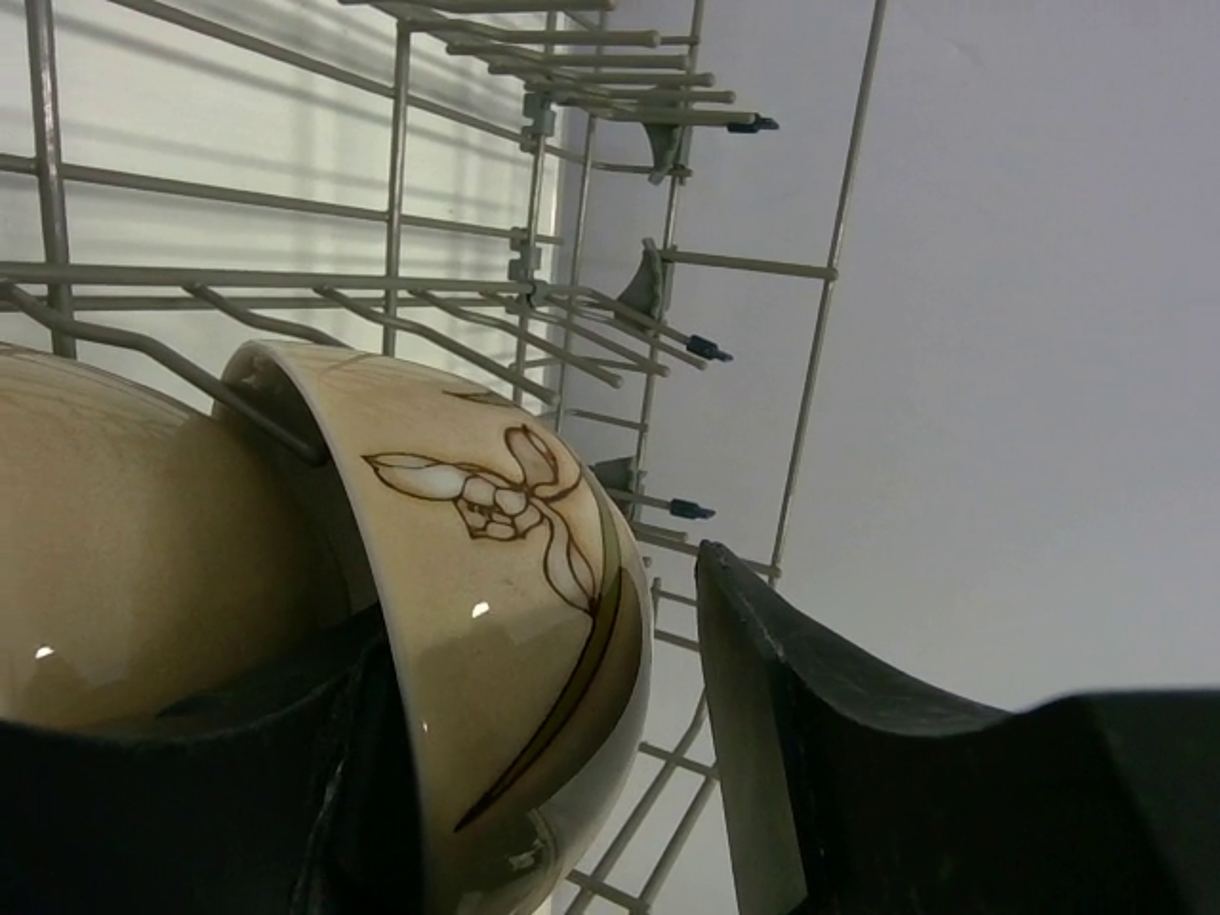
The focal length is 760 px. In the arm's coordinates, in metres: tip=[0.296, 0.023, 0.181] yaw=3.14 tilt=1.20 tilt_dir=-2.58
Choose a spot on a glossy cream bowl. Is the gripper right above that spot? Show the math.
Glossy cream bowl: pixel (496, 610)
Where the gripper would land: (121, 461)
Offset right in the image ~ -0.048 m (as if seen from straight overhead; perspective puts the point's pixel right of the landing spot)
Offset up in the image ~ 0.019 m (as if seen from straight overhead; perspective puts the point's pixel below the landing spot)
Image right, in the arm's axes = (cos(yaw), sin(yaw)) = (cos(3.14), sin(3.14)) = (-1.000, 0.002)
Image up, in the arm's axes = (-sin(yaw), cos(yaw)) = (-0.002, -1.000)
Move = offset right * image right + offset up * image up = -0.048 * (-1.000, 0.002) + 0.019 * (-0.002, -1.000) = (0.048, -0.019) m
New position = tip + move = (0.296, 0.023) + (0.048, -0.019) = (0.344, 0.004) m
Length of the move = sqrt(0.048**2 + (-0.019)**2) = 0.052 m
Lined up (within 0.02 m)? 0.052 >= 0.02, so no
